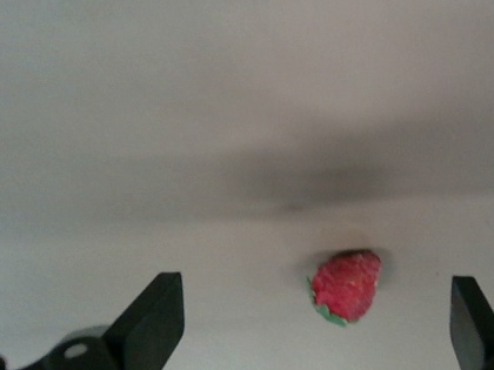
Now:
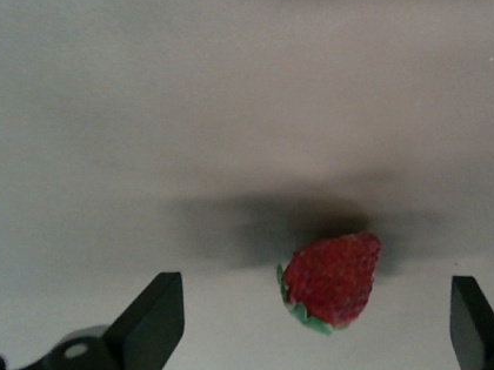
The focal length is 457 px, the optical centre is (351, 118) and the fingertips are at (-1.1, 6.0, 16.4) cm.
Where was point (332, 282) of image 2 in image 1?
[346, 291]
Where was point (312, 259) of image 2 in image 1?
[332, 274]
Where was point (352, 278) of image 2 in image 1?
[360, 287]
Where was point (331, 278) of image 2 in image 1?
[345, 287]
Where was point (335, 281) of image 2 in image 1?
[349, 290]
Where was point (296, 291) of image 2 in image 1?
[321, 297]
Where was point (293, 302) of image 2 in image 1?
[319, 304]
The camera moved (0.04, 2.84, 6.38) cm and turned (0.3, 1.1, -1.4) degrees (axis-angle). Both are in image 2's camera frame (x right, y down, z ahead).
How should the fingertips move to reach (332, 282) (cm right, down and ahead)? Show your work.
In image 1: (346, 291)
Lens distortion: small
Corrected for the turn = (346, 291) rotated by (-0.3, -1.1, 1.4) degrees = (333, 294)
Shift in y = 294 - 282 = 12 px
Pixels from centre = 294 - 118 = 176 px
Depth = (focal length * move down - pixels from centre * move ahead) / shift = (457 * 2.84 - 176 * 6.38) / 12 = (1297.88 - 1122.88) / 12 = 175 / 12 = 14.6 cm
Right of the camera = (x - centre x) * depth / focal length = (332 - 351) * 14.6 / 457 = -0.6 cm
Down from the camera = (y - centre y) * depth / focal length = (282 - 118) * 14.6 / 457 = 5.2 cm
Offset = (right, down, depth) - fingertips = (-0.6, 5.2, 14.6) - (-1.1, 6.0, 16.4) = (0.5, -0.8, -1.8) cm
Is that point where the fingertips would close? yes
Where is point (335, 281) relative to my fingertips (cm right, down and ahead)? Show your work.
In image 1: (349, 290)
Lens distortion: small
Corrected for the turn = (349, 290) rotated by (-0.3, -1.1, 1.4) degrees = (336, 293)
Shift in y = 293 - 281 = 12 px
Pixels from centre = 293 - 118 = 175 px
Depth = (focal length * move down - pixels from centre * move ahead) / shift = (457 * 2.84 - 175 * 6.38) / 12 = (1297.88 - 1116.5) / 12 = 181.38 / 12 = 15.1 cm
Right of the camera = (x - centre x) * depth / focal length = (335 - 351) * 15.1 / 457 = -0.5 cm
Down from the camera = (y - centre y) * depth / focal length = (281 - 118) * 15.1 / 457 = 5.4 cm
Offset = (right, down, depth) - fingertips = (-0.5, 5.4, 15.1) - (-1.1, 6.0, 16.4) = (0.6, -0.6, -1.3) cm
Is that point where the fingertips would close? yes
